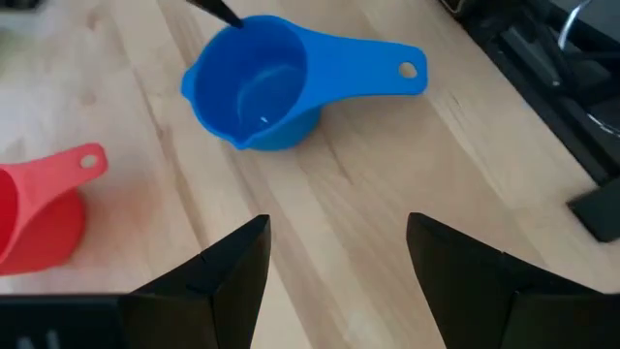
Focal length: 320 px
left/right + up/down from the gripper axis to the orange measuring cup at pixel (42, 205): Left by 192 millimetres, then down by 33 millimetres.
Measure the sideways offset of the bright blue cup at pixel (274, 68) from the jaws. Left by 38 millimetres.
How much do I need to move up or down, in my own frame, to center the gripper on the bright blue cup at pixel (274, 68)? Up by 52 millimetres.
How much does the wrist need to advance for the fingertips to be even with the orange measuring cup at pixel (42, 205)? ~92 millimetres.
